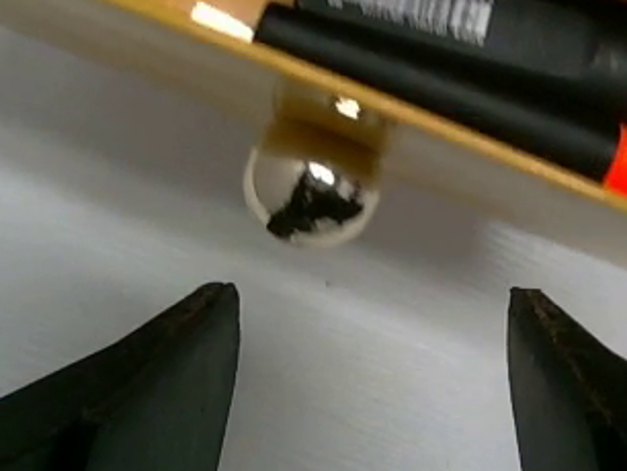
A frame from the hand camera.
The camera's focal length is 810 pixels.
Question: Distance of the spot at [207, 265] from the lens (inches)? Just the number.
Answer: 10.7

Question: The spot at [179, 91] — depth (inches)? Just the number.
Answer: 10.3

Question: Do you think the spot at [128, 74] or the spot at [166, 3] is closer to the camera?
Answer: spot at [166, 3]

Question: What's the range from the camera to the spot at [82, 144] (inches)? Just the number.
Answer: 10.5

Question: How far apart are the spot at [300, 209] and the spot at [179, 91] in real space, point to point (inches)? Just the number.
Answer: 5.5

